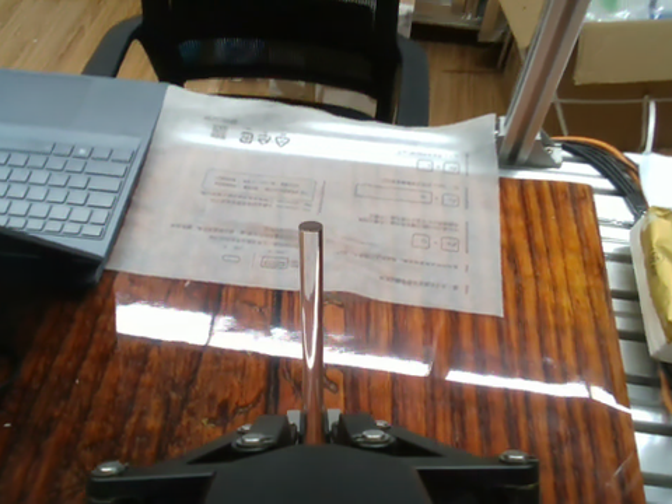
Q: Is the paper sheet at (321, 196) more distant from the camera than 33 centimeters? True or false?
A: true
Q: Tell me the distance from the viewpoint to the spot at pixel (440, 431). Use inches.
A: 18.5
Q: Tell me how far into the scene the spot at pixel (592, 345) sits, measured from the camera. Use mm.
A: 515
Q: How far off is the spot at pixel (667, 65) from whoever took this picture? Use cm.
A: 148.0
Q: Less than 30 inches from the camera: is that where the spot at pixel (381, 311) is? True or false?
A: true
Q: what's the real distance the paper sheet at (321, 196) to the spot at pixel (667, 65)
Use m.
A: 1.238
